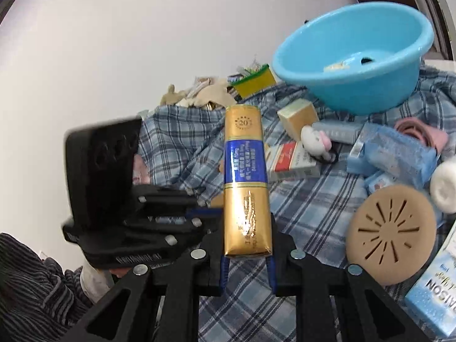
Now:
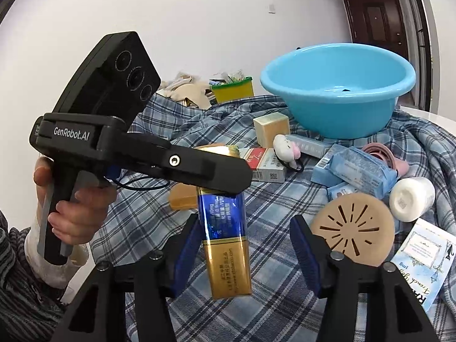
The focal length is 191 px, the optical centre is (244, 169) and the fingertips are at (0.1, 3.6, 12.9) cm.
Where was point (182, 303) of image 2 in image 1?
[231, 316]
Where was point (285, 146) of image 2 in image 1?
[313, 139]
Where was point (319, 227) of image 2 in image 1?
[358, 229]
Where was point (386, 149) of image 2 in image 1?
[421, 124]
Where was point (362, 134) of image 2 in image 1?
[394, 104]
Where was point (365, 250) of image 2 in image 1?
[404, 255]
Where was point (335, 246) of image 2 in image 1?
[373, 251]
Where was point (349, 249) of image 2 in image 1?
[388, 254]
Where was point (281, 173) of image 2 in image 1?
[315, 168]
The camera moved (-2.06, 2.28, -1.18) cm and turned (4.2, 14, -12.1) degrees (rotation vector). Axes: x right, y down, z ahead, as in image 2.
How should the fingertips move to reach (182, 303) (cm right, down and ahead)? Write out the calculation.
In image 1: (231, 316)
Lens distortion: large, but it mostly cancels out here
With the camera's turn undone = (231, 316) rotated by (-4.2, -14, 12.1) degrees = (143, 339)
Disparity in x = 143 - 182 = -39 px
Pixels from centre = 143 - 244 = -101 px
Depth = (focal length * move right - pixels from centre * move ahead) / disparity = (191 * (-2.06) - (-101) * (-1.18)) / (-39) = (-393.46 - 119.18) / (-39) = -512.64 / (-39) = 13.1 cm
Right of the camera: about -5.4 cm
Down from the camera: about 11.7 cm
Offset = (right, down, depth) - fingertips = (-5.4, 11.7, 13.1) - (0.1, 3.6, 12.9) = (-5.5, 8.1, 0.2) cm
If I closed now, would that point be between the fingertips? no
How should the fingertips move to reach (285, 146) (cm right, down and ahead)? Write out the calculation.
In image 1: (313, 139)
Lens distortion: too large to triangulate
Depth: about 23.7 cm
Right of the camera: about 5.2 cm
Down from the camera: about -3.0 cm
Offset = (right, down, depth) - fingertips = (5.2, -3.0, 23.7) - (0.1, 3.6, 12.9) = (5.1, -6.6, 10.8) cm
If I closed now, would that point be between the fingertips? no
